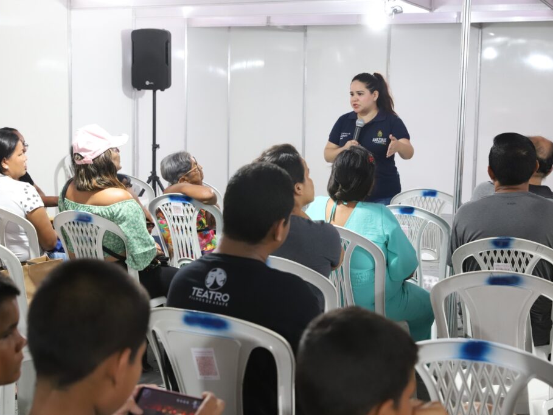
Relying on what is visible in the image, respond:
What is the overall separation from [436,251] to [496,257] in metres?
1.68

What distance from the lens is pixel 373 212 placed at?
296 cm

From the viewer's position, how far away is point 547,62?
7.53 metres

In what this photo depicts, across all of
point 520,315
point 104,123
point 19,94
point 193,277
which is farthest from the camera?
point 104,123

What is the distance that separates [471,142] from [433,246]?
150 inches

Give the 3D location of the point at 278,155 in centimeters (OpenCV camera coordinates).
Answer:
(1, -21, 271)

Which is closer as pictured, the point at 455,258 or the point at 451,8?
the point at 455,258

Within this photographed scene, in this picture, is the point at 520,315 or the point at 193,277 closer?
the point at 193,277

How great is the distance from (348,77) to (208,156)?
199cm

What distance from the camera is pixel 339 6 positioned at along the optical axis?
670 cm

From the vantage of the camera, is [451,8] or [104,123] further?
[104,123]

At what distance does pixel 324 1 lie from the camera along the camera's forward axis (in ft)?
21.6

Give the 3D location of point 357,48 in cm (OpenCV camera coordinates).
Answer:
(98, -193, 819)

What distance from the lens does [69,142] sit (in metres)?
6.59

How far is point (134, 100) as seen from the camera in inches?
301

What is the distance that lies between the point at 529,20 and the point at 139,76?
4219 millimetres

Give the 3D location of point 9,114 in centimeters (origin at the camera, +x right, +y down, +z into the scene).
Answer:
(-226, -78, 571)

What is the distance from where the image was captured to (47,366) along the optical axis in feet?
4.23

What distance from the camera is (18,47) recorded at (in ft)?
19.0

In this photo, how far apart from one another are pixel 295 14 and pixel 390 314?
17.3ft

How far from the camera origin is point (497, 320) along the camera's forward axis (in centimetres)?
228

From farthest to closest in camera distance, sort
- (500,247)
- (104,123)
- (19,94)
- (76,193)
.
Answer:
(104,123)
(19,94)
(76,193)
(500,247)

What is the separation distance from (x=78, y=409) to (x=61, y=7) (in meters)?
5.89
